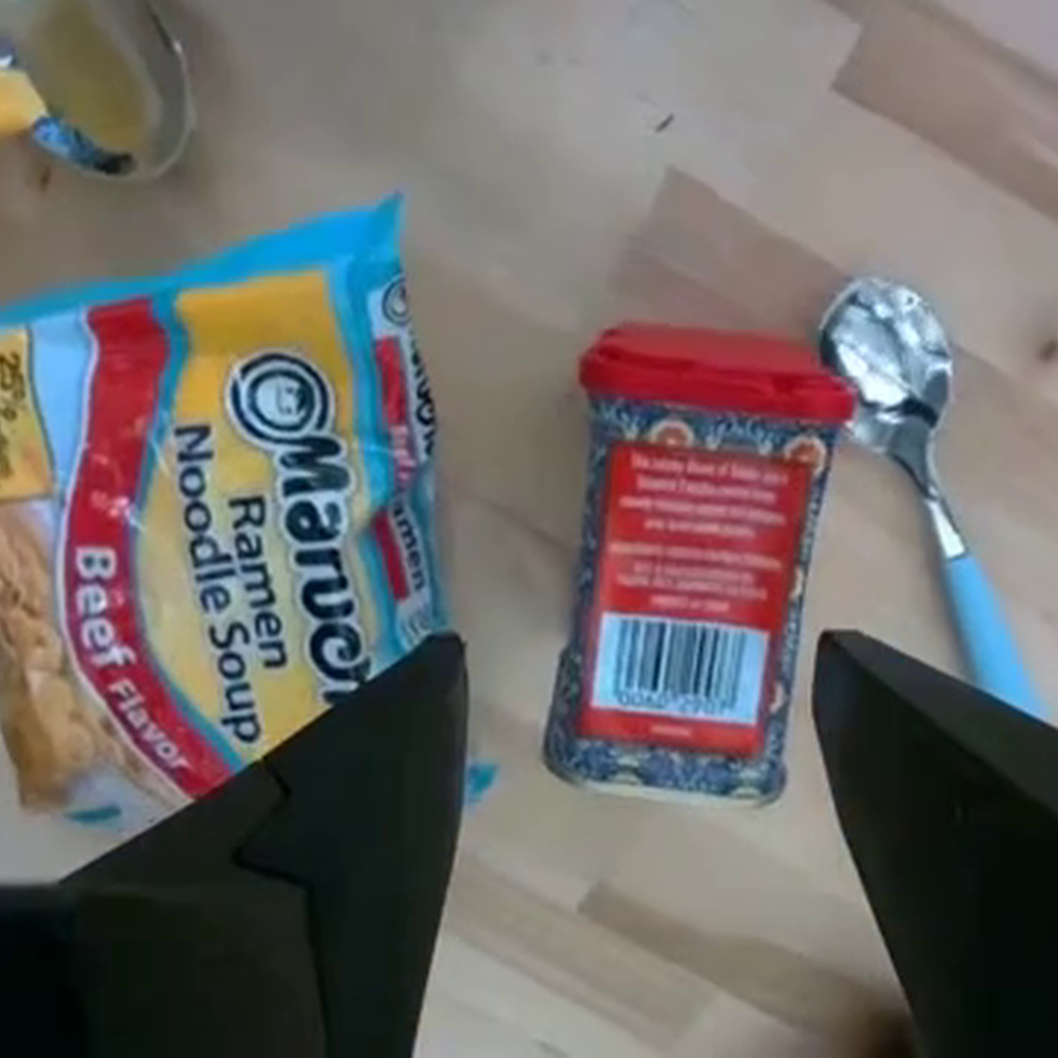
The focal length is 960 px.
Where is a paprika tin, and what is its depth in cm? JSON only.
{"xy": [715, 401], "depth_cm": 15.7}
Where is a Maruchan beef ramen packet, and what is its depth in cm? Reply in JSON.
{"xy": [174, 421], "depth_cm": 19.5}
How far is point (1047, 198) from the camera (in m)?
0.205
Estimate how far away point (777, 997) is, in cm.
26.8
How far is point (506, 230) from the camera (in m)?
0.215
